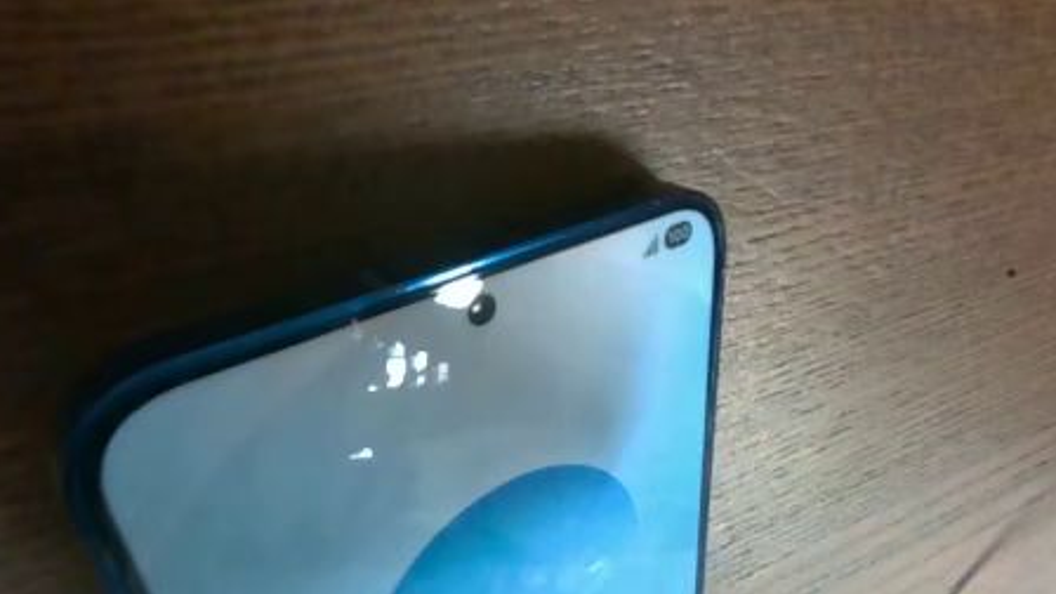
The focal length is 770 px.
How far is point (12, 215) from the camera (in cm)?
6.8
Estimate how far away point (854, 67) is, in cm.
11.2
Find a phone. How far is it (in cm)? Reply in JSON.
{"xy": [390, 484], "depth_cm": 8.3}
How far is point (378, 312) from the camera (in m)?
0.075
